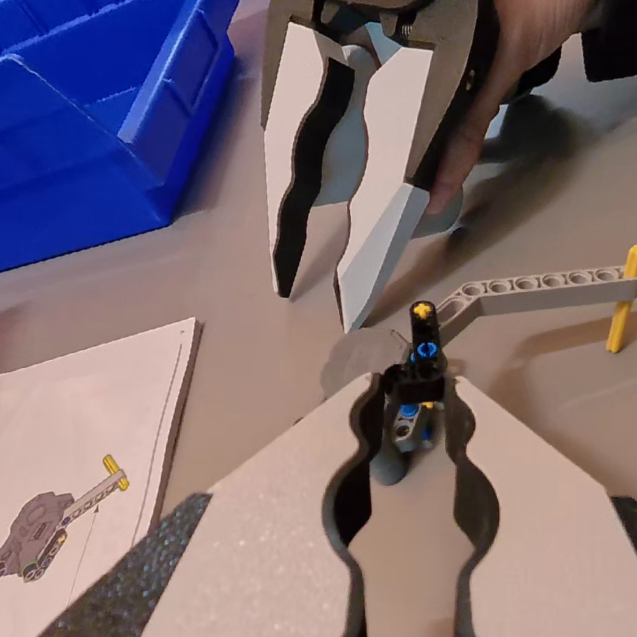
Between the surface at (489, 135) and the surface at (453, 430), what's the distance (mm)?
223mm
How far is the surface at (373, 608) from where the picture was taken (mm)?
168mm
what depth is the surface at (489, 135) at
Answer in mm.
305mm
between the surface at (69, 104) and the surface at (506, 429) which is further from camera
the surface at (69, 104)
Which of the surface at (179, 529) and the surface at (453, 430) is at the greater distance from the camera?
the surface at (453, 430)
